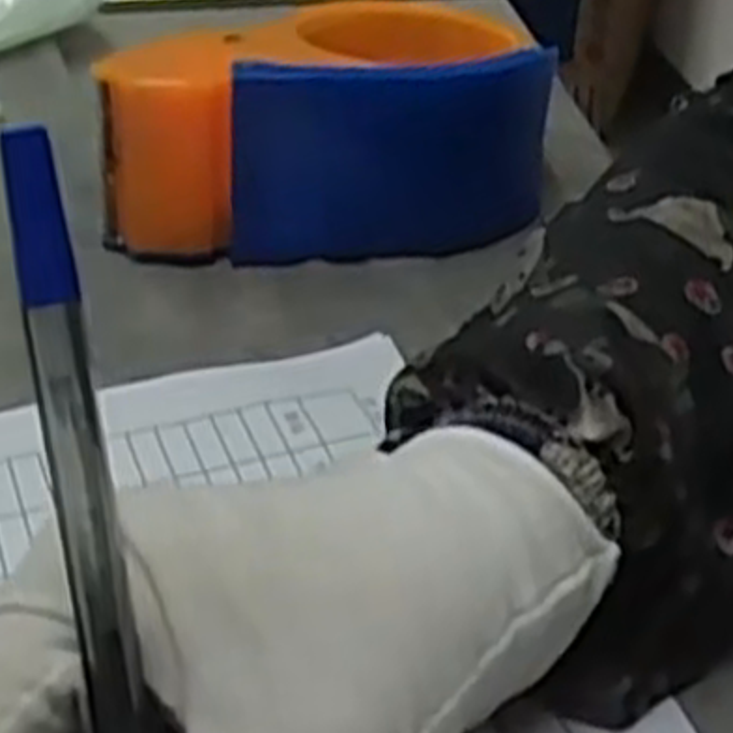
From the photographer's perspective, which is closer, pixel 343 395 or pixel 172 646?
pixel 172 646

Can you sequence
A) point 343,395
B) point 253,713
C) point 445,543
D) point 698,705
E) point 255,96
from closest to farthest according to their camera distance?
1. point 253,713
2. point 445,543
3. point 698,705
4. point 343,395
5. point 255,96

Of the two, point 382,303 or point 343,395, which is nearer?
point 343,395

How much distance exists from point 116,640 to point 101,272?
22.1 cm

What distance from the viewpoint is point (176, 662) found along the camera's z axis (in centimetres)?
19.8

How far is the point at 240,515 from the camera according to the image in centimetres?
21.6

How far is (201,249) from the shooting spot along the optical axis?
41.1 centimetres

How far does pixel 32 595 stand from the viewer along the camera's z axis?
19.8 centimetres

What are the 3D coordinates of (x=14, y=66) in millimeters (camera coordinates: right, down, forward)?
(-132, -113, 513)

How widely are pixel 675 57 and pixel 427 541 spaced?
2741 millimetres

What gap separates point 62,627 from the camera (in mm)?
197

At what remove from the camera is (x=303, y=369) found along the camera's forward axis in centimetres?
36.4

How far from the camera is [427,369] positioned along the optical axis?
275 millimetres

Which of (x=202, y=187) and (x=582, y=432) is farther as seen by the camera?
(x=202, y=187)

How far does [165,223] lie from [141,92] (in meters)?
0.040

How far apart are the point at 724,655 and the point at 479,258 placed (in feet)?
0.543

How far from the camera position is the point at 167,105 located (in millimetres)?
384

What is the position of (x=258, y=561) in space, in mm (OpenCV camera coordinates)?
(-16, 29, 209)

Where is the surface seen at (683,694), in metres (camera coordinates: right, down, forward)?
(0.063, 0.065, 0.279)

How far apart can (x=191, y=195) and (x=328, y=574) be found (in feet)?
0.692

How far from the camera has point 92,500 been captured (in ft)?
0.622

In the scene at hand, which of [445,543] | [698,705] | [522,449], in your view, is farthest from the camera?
[698,705]

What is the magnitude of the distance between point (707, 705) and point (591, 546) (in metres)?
0.056
